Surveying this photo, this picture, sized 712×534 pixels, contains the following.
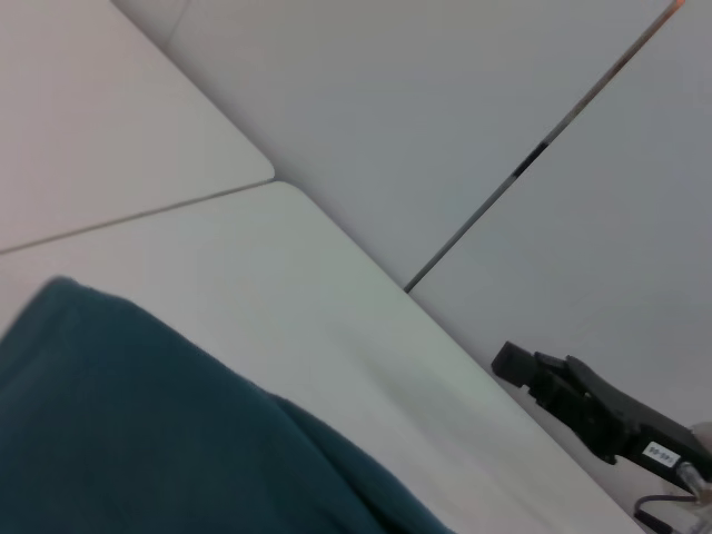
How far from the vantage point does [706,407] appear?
596mm

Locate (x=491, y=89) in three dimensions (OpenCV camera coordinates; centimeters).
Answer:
(12.7, -16.2, 60.8)

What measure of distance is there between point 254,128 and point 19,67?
0.23m

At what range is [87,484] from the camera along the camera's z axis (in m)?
0.34

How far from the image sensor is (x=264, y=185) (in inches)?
26.52

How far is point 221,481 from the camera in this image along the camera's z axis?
0.37m

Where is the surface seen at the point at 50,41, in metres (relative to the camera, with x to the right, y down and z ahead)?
(-0.274, -0.211, 0.631)

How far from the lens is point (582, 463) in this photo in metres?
0.66

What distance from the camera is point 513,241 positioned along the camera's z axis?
634 millimetres

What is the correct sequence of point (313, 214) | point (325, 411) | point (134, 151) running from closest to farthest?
point (325, 411), point (134, 151), point (313, 214)

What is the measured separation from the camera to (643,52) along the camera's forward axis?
0.55m

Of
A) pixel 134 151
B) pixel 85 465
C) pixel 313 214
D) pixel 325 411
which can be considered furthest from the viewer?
pixel 313 214

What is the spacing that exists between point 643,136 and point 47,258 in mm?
465

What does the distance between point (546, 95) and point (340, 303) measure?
0.25 metres

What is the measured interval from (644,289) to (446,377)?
0.19 meters

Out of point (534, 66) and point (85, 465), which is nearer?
point (85, 465)

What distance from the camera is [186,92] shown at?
71.5 cm

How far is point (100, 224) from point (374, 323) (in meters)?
0.25

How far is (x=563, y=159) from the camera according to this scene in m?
0.59

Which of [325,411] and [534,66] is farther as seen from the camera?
[534,66]

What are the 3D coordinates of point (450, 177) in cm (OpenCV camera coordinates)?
(9.7, -8.9, 64.6)

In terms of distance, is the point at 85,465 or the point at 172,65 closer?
the point at 85,465

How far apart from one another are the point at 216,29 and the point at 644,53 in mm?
422
